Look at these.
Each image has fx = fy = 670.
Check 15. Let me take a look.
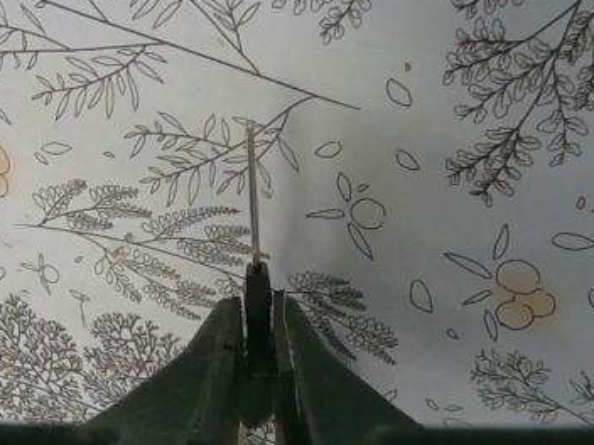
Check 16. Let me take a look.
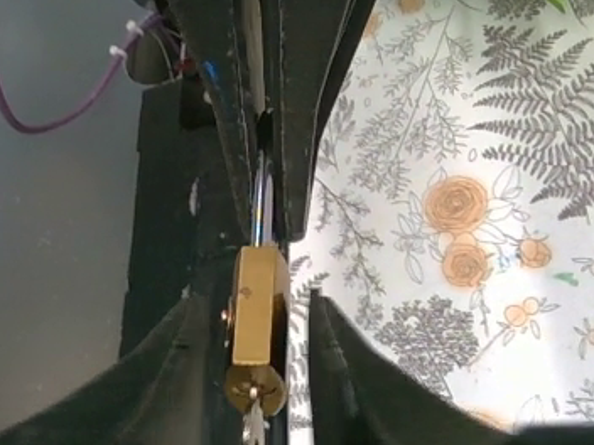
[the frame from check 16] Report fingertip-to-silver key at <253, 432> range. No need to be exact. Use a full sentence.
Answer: The gap between the jaw tips and the silver key at <253, 432> is about 3 centimetres.
